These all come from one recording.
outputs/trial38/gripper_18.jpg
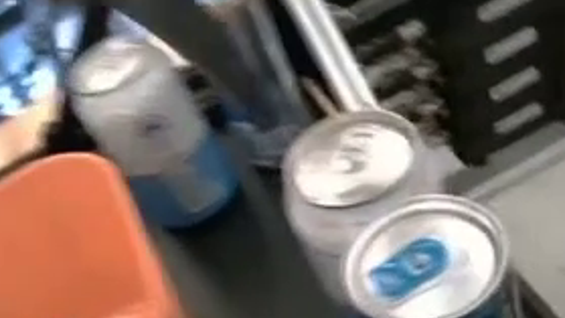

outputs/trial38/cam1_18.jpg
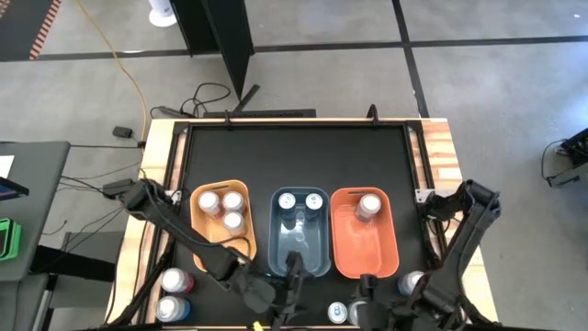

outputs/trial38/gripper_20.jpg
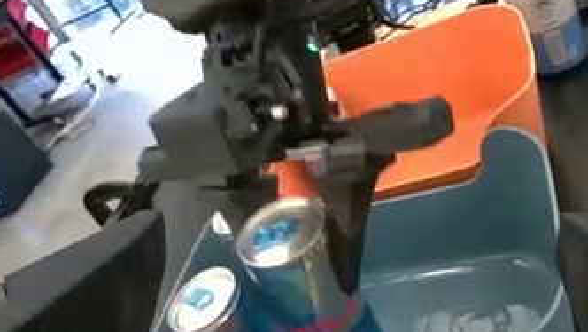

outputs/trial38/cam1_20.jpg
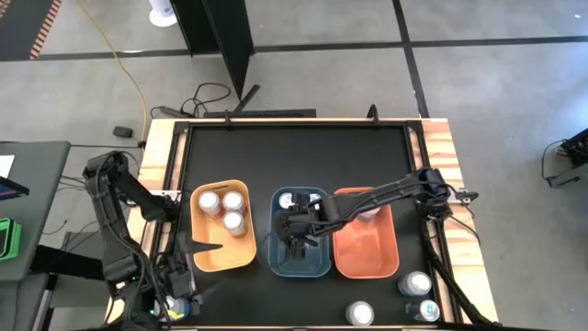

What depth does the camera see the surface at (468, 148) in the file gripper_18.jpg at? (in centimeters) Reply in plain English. Looks like 63.2 cm.
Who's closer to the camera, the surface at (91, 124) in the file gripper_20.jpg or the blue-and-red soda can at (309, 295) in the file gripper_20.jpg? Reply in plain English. The blue-and-red soda can at (309, 295) in the file gripper_20.jpg, by the look of it.
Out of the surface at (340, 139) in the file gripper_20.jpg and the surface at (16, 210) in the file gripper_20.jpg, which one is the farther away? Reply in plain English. The surface at (16, 210) in the file gripper_20.jpg.
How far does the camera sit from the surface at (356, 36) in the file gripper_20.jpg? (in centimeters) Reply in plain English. Looks like 73.2 cm.
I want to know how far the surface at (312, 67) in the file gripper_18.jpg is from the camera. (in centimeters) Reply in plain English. Approximately 48.1 cm.
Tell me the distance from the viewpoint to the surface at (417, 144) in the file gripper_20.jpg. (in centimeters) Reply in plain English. Estimated at 26.8 cm.
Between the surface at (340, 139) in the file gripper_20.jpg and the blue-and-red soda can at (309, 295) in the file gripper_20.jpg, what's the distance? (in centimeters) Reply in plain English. Roughly 8.9 cm.
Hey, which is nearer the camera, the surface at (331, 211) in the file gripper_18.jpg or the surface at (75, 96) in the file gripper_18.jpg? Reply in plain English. That's the surface at (331, 211) in the file gripper_18.jpg.
